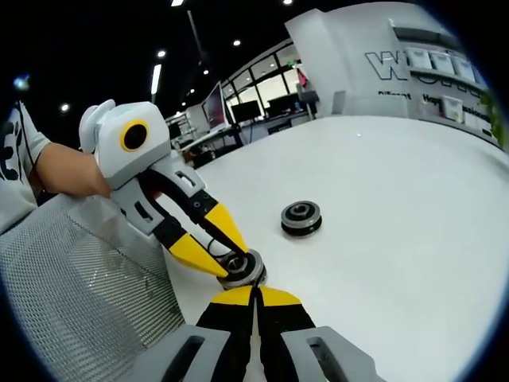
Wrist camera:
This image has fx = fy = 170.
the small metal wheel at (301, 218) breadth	0.04 m
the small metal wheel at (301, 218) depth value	0.16 m
